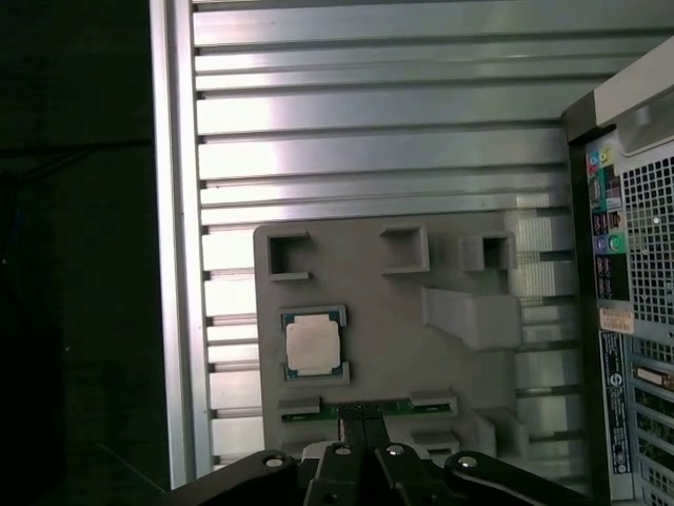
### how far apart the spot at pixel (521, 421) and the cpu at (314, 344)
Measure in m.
approx 0.196 metres

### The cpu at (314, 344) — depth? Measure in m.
Roughly 0.341 metres.

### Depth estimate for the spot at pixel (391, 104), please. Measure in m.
Estimated at 0.372 metres.

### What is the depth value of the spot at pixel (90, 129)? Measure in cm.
Its depth is about 119.9 centimetres.

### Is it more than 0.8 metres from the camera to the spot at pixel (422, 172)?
No

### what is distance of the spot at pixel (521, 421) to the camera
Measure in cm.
Its depth is about 36.4 centimetres.

